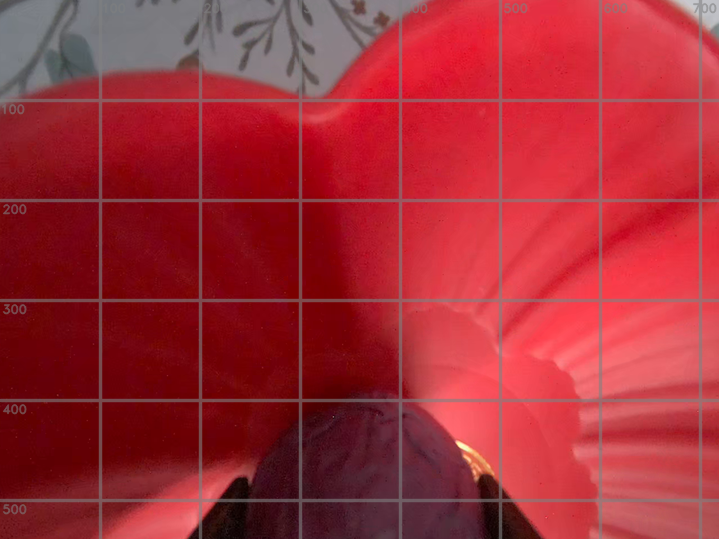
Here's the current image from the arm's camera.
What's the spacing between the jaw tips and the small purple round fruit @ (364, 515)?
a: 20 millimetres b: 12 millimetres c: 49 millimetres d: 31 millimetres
d
